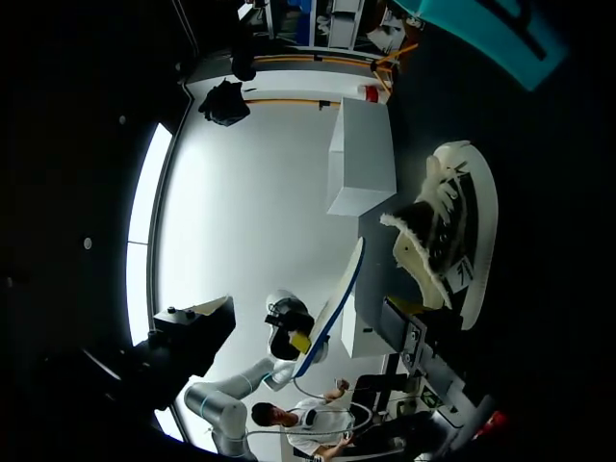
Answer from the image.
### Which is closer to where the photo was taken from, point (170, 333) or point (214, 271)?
point (170, 333)

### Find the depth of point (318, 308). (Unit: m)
1.65

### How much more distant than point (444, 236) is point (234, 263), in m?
1.49

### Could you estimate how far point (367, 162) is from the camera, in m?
0.48

